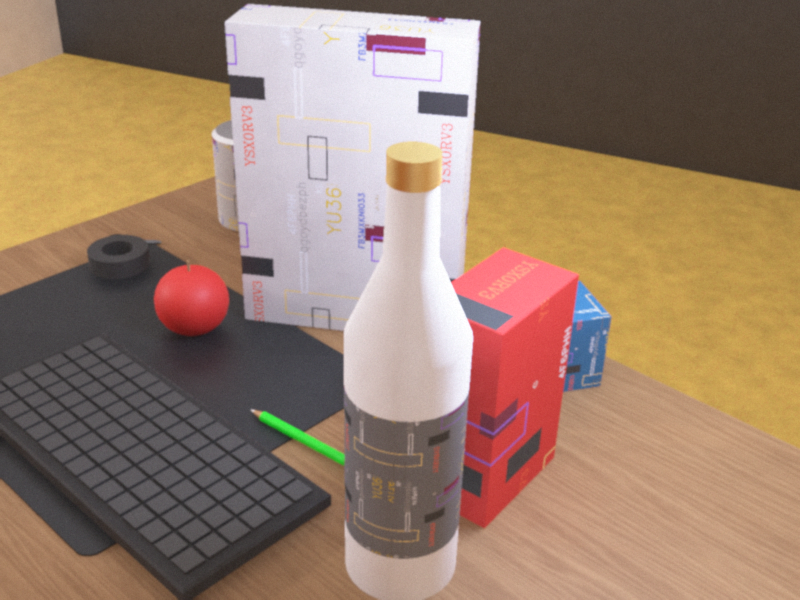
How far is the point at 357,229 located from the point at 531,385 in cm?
25.0

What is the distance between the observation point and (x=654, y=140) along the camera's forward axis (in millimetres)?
3502

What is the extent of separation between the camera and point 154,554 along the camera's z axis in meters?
0.649

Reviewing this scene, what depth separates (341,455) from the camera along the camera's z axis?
2.458 feet

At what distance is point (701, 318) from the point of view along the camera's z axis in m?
2.636

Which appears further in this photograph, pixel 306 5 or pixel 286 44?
pixel 306 5

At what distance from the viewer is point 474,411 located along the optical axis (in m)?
0.656

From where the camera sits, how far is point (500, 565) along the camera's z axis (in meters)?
0.670

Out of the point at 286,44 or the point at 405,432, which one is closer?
the point at 405,432

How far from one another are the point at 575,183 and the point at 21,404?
279.7cm

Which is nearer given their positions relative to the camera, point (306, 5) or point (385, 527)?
point (385, 527)

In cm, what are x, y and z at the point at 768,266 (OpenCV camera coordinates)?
(109.5, -10.0, 289.7)

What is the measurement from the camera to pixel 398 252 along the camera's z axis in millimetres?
532

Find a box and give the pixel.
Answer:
(512, 375)

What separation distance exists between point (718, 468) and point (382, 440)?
325 mm

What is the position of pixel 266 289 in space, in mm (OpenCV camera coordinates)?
(-124, -10, 905)

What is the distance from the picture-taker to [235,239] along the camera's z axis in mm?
1070

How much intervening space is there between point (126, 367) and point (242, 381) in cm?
9.8
